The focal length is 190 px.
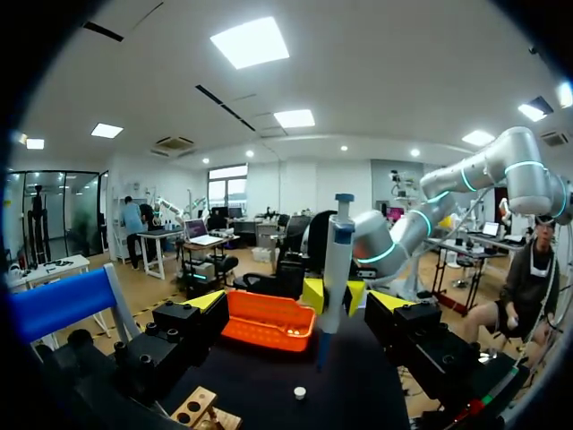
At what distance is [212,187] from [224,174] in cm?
60.7

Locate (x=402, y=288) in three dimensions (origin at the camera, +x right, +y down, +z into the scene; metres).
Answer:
(1.356, 0.828, 2.054)

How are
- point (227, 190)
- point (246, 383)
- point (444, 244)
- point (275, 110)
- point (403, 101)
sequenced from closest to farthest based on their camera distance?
point (246, 383) < point (444, 244) < point (403, 101) < point (275, 110) < point (227, 190)

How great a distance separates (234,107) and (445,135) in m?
3.96

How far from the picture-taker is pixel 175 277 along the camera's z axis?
2602mm

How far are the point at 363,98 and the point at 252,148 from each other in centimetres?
284.9

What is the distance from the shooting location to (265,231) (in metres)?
4.06

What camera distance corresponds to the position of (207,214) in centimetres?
300.0

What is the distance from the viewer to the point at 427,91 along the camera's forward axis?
1549 mm

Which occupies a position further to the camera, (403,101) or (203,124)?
(203,124)

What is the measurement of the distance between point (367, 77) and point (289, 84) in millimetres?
953

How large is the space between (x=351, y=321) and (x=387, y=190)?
515.4 cm

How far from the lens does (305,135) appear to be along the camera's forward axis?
357.0 cm

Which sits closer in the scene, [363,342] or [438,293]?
[363,342]

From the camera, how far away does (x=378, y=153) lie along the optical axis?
4332 mm

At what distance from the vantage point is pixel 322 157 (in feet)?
16.60

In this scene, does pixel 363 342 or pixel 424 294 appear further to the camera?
pixel 424 294

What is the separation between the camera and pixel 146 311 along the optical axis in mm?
1490

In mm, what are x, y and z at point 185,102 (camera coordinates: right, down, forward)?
(-1516, -1672, 1892)

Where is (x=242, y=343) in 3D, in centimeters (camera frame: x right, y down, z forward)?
(-14.7, 32.7, 43.1)

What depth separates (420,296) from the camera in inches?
70.11

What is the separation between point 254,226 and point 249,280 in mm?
3750

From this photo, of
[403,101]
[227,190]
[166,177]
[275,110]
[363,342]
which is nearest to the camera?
[363,342]
